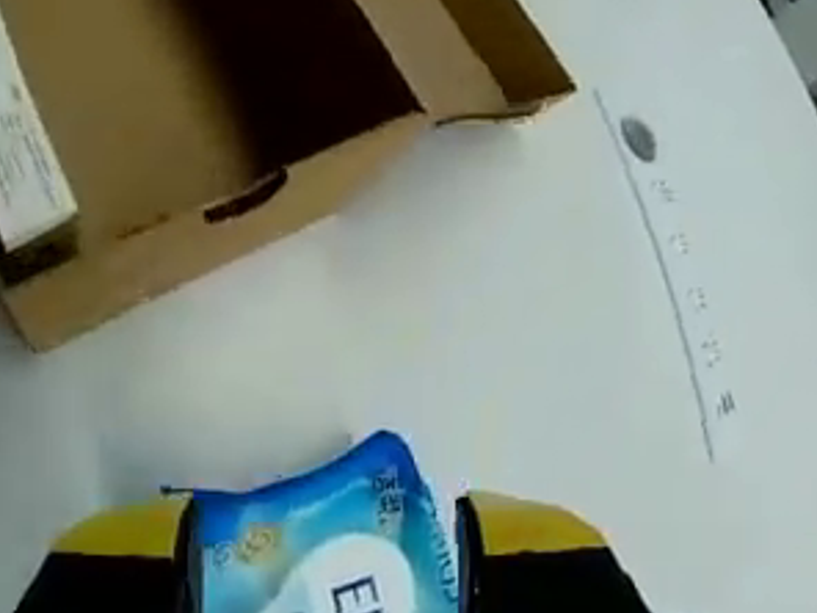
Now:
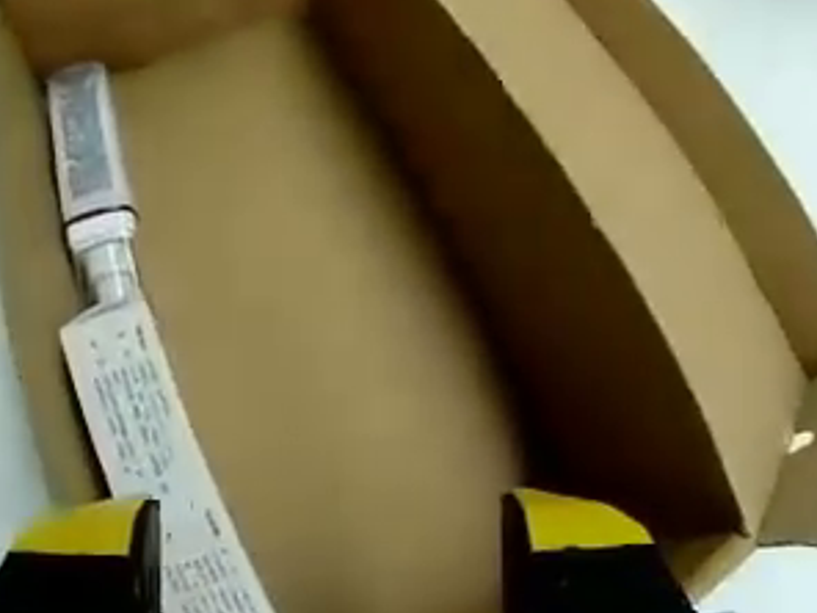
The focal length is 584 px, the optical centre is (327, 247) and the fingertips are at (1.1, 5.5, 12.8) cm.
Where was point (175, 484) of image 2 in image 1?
out of view
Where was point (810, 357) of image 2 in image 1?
[510, 85]
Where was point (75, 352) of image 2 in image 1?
out of view
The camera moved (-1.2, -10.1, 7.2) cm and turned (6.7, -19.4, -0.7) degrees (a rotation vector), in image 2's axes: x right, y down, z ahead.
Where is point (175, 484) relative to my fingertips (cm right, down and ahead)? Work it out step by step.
Same point in image 1: out of view, so can't triangulate
Depth ≈ 13.7 cm
Right of the camera ≈ -3.9 cm
Down from the camera ≈ 6.1 cm
Offset = (right, down, depth) - fingertips = (-3.9, 6.1, 13.7) - (1.1, 5.5, 12.8) = (-5.0, 0.6, 0.9) cm
Is that point where the fingertips would close? no
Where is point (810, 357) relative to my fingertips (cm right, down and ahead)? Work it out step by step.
Same point in image 1: (510, 85)
Lens distortion: too large to triangulate
Depth ≈ 20.5 cm
Right of the camera ≈ 23.1 cm
Down from the camera ≈ 5.3 cm
Offset = (right, down, depth) - fingertips = (23.1, 5.3, 20.5) - (1.1, 5.5, 12.8) = (22.0, -0.2, 7.7) cm
Is that point where the fingertips would close? no
